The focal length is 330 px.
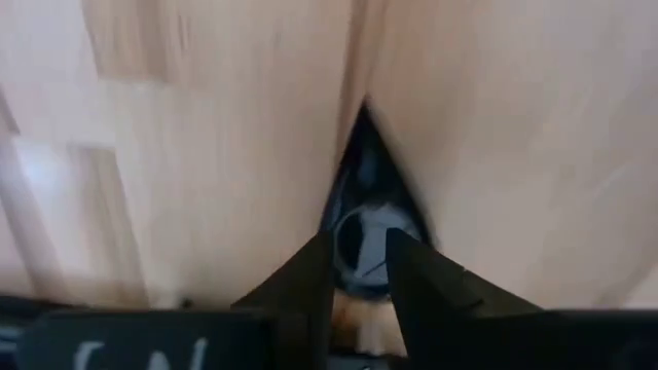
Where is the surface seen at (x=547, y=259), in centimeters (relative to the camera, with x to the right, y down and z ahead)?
(9.3, 3.1, 14.3)

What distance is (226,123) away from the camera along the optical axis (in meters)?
0.127

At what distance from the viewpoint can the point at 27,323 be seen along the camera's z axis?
0.175m

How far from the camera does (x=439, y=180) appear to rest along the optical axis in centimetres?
13.0

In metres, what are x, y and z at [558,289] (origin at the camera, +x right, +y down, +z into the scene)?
(0.103, 0.046, 0.149)

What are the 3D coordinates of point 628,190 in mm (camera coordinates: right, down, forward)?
(113, 1, 125)

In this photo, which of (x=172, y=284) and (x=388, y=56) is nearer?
(x=388, y=56)

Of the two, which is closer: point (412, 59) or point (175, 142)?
point (412, 59)

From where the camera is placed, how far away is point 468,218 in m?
0.137

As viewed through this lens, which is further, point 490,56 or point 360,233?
point 360,233

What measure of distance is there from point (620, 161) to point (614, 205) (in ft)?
0.061

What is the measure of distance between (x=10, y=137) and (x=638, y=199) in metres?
0.253

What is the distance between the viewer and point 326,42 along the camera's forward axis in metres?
0.111

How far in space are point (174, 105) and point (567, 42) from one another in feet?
0.448

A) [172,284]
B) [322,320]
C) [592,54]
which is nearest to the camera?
[322,320]

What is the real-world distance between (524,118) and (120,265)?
191 millimetres

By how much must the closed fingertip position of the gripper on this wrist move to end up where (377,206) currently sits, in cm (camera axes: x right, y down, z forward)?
(0.8, -1.2, 2.1)

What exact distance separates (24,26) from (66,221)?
0.276 ft

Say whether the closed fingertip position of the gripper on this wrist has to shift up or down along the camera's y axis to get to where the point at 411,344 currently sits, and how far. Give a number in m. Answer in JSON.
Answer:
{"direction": "down", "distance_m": 0.020}

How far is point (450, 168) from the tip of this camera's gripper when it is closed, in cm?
4.8

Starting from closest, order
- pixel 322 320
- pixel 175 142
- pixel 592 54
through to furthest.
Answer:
pixel 322 320, pixel 592 54, pixel 175 142

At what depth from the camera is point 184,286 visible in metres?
0.167

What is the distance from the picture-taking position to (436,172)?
12.9 cm

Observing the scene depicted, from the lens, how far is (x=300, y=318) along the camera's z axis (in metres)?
0.055

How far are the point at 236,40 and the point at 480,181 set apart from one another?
0.103 metres

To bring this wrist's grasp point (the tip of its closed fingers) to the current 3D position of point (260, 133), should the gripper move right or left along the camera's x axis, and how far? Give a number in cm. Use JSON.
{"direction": "left", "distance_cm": 3.7}

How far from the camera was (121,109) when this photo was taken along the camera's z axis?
128 millimetres
